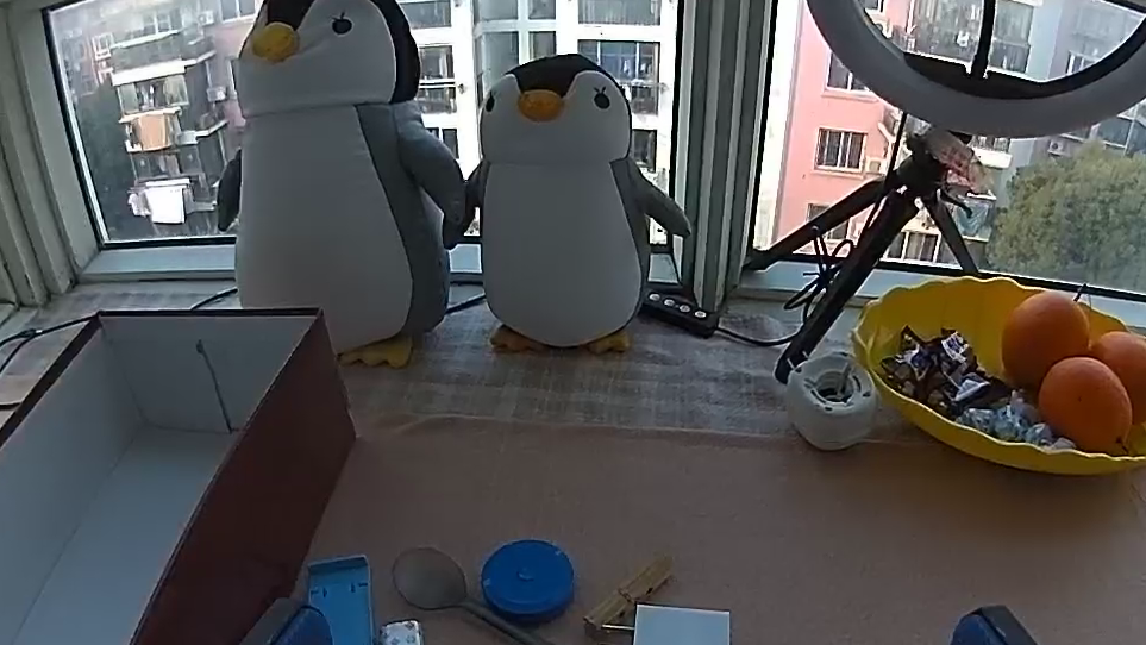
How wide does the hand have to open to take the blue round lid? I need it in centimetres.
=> 4.9
